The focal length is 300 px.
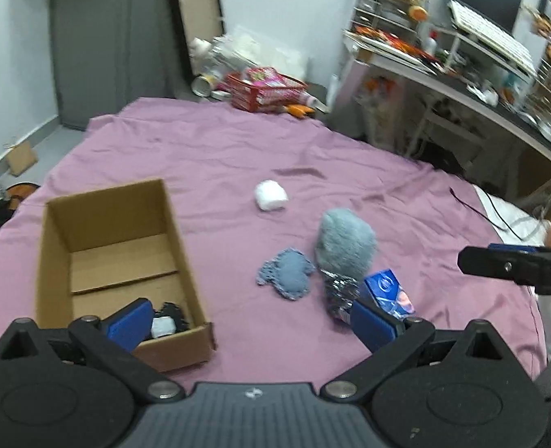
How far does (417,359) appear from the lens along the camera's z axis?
0.078m

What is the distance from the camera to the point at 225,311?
0.339 m

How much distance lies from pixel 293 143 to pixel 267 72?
330mm

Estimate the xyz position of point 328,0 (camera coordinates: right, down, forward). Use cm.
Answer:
(20.7, -80.3, 86.7)

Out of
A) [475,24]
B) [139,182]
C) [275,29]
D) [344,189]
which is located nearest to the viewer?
[139,182]

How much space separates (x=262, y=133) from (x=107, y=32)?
1.053 metres

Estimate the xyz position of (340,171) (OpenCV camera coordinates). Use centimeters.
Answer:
(12.7, -10.1, 57.9)

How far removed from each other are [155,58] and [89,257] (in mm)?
1104

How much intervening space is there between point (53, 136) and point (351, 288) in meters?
1.679

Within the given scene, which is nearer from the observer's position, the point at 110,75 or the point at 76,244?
the point at 76,244

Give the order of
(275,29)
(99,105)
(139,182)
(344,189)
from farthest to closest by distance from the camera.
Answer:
(99,105) > (275,29) > (344,189) > (139,182)

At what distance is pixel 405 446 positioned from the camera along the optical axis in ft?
0.134

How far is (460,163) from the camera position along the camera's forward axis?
1099 millimetres

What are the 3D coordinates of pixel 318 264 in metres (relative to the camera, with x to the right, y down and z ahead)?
(0.058, 0.054, 0.405)

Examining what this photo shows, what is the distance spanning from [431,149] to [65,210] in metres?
1.211

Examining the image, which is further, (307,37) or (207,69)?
(307,37)

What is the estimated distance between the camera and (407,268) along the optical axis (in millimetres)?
431

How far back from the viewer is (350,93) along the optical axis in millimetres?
751

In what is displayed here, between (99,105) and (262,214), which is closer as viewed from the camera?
(262,214)

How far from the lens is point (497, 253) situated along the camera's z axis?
0.153 metres

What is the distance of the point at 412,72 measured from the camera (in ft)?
1.994

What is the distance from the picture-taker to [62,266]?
0.967 feet

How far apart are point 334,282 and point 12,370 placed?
0.328 metres
